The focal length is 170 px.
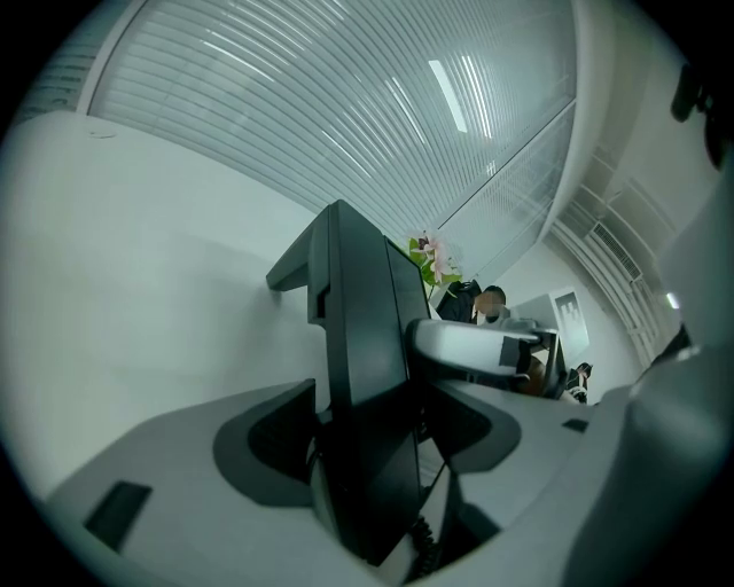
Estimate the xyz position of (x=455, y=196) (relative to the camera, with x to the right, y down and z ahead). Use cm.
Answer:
(36.4, -39.9, 60.4)

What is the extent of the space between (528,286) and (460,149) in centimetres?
254.2

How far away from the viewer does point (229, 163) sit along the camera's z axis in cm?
24.8

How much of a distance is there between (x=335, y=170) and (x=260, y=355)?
43.3cm

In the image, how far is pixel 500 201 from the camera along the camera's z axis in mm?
732

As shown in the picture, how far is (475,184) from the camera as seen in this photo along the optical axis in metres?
0.581

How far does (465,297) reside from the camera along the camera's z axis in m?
1.205

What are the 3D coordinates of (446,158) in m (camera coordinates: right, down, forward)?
(0.265, -0.448, 0.455)

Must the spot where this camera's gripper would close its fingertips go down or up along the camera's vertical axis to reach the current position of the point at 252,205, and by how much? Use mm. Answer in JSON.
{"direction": "up", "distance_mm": 204}

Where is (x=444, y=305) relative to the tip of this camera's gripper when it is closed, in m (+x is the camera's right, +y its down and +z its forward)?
(0.567, 0.027, 1.097)

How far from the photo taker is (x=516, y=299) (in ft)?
6.670

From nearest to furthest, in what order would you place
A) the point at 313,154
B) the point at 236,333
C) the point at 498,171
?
the point at 236,333 → the point at 313,154 → the point at 498,171

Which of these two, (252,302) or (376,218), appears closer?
(252,302)

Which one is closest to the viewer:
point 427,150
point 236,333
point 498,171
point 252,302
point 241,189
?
point 236,333

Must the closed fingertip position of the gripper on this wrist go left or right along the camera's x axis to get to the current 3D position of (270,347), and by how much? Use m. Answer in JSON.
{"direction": "left", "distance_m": 0.110}

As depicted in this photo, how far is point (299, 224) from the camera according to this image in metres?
0.330

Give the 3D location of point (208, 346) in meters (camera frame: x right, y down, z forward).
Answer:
(-0.137, 0.045, 0.117)

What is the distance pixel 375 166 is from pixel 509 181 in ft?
2.511

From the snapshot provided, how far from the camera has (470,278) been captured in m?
1.481

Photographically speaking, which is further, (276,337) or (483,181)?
(483,181)

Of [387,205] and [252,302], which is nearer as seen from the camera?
[252,302]

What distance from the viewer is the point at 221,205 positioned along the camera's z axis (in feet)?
0.634

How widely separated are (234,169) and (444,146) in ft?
1.882

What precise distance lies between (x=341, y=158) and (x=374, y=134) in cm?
10.4

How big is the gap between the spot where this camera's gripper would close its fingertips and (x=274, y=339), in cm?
12.8

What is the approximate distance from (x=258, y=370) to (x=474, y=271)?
5.418 ft

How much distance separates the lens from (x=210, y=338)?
4.77 inches
